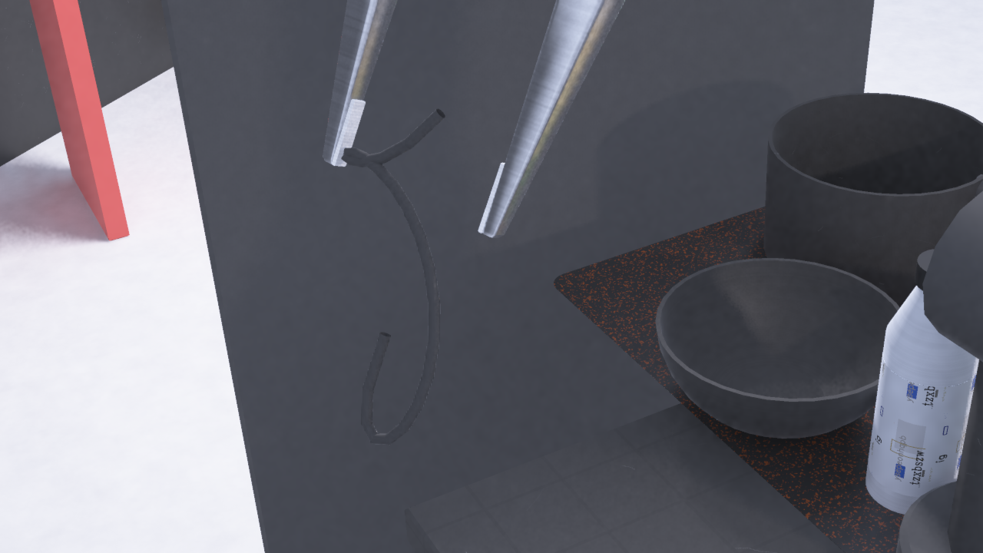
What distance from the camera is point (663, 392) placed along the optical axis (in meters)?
1.430

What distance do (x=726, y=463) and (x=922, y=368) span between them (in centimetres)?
15.4

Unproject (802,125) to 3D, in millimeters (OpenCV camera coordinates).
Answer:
(250, -121, 1082)

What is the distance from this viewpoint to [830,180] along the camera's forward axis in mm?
1121

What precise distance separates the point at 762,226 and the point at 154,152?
8.157 ft

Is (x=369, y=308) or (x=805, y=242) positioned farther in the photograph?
(x=369, y=308)

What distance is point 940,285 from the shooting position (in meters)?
0.660

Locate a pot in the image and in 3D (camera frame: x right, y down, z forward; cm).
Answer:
[873,161], at (31.5, -9.5, 111.1)

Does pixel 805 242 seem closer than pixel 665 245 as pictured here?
Yes

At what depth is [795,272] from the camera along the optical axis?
37.02 inches

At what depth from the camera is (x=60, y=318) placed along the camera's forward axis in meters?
2.728

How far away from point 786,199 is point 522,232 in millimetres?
302

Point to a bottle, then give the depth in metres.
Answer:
(918,405), 0.767 metres

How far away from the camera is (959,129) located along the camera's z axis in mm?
1053

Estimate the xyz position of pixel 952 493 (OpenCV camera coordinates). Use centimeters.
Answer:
(26.5, 12.5, 77.4)

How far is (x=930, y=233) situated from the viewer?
37.88 inches

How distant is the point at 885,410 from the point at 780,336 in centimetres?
16.4

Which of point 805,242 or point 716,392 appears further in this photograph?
point 805,242

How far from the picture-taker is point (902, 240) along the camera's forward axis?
0.963 meters
